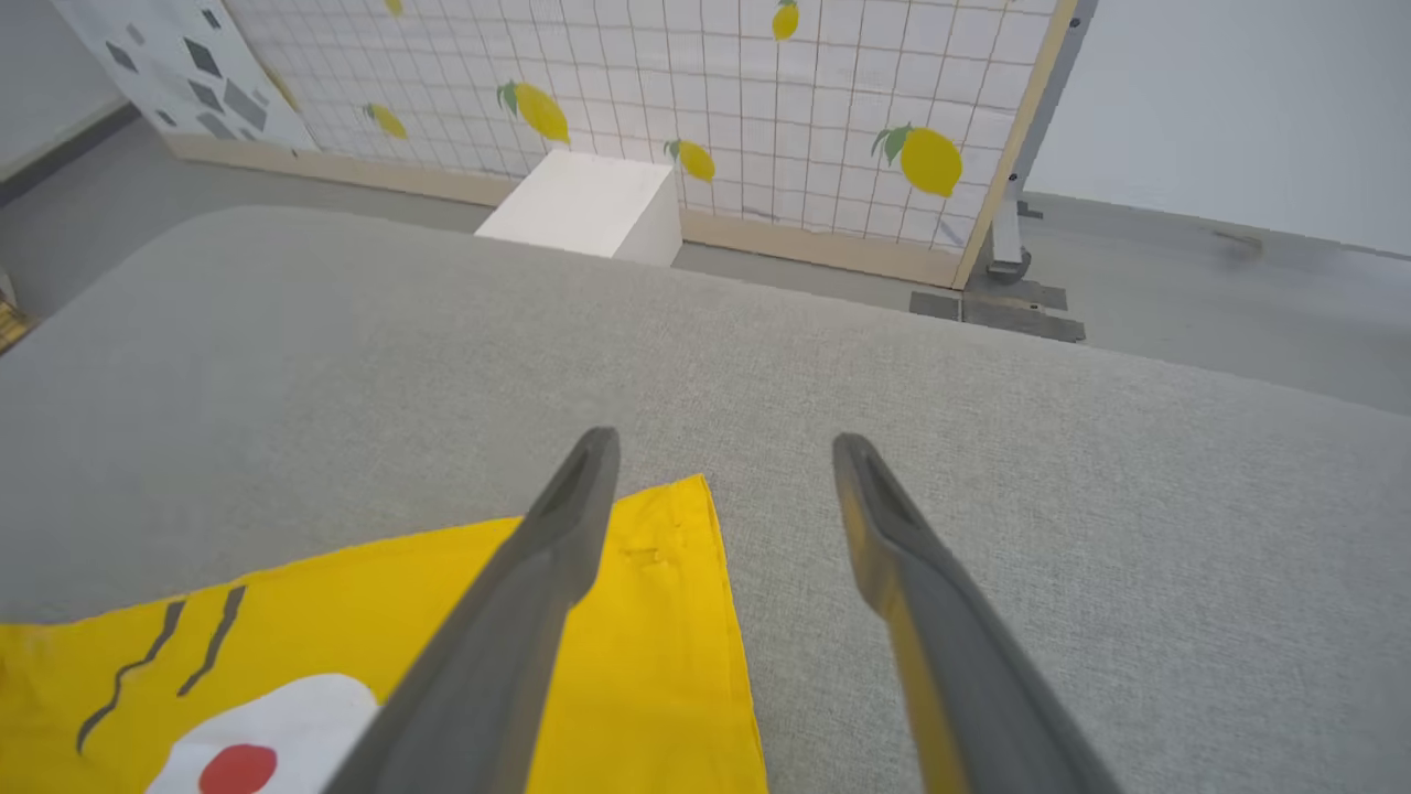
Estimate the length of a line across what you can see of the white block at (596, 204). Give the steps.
Physical span ≈ 25.7 cm
Endpoints: (513, 191), (679, 218)
Apparent span = √((679 − 513)² + (218 − 191)²) = 168 px
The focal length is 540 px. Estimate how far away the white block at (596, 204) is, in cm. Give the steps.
Distance = focal length × physical span ÷ apparent span = 540 × 25.7 ÷ 168 = 82.6 cm
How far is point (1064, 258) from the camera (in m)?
0.87
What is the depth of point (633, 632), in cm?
22.0
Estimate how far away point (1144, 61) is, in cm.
68.0
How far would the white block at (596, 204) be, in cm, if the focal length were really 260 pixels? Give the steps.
Distance = focal length × physical span ÷ apparent span = 260 × 25.7 ÷ 168 = 39.8 cm
